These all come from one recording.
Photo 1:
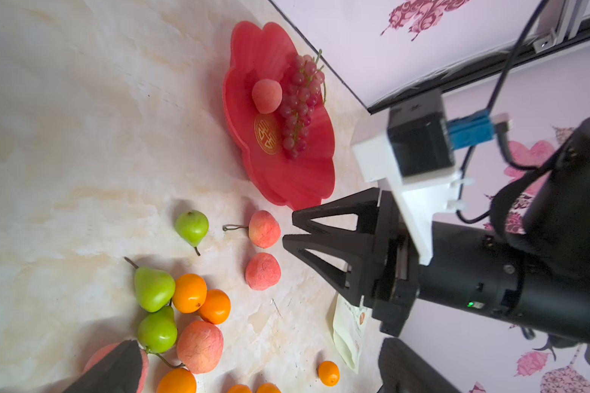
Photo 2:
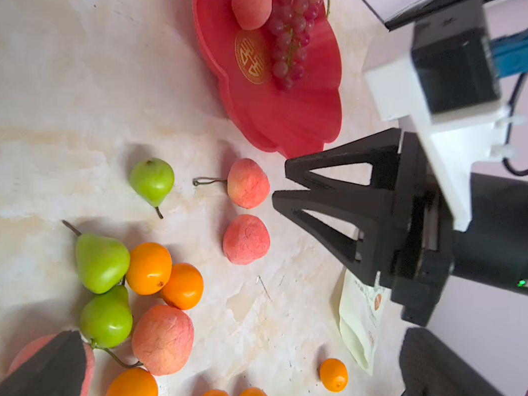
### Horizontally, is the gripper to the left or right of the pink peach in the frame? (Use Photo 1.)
Right.

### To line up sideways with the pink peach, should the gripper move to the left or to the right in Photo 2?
Left.

